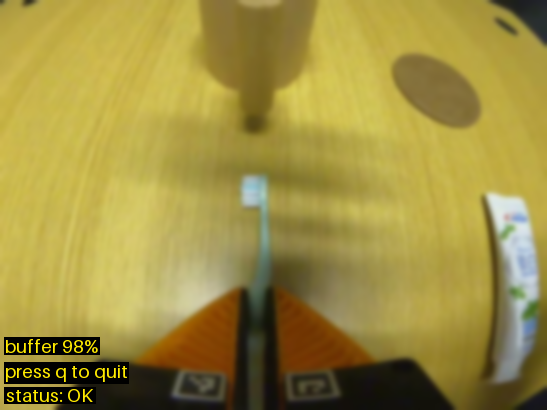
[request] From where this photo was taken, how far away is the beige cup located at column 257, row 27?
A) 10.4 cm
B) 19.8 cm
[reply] A
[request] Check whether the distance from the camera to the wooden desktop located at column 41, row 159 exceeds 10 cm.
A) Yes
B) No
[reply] A
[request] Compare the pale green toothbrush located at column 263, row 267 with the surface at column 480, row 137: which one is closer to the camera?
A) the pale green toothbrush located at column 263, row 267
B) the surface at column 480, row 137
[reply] A
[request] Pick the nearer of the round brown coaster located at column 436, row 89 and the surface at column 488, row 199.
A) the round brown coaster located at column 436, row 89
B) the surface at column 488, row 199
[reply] B
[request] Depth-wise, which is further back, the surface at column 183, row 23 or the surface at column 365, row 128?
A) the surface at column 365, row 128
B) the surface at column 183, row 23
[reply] B
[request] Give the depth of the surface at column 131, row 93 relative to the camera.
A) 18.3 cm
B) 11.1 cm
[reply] A
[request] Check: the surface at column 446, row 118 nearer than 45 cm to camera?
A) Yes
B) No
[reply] A
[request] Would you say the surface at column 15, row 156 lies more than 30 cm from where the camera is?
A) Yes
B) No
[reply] B
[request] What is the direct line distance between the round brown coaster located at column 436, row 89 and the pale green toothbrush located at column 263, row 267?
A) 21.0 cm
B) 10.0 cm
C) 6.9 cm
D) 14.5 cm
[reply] A
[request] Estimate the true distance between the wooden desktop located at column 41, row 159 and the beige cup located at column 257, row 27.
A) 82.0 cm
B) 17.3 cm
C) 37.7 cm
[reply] B
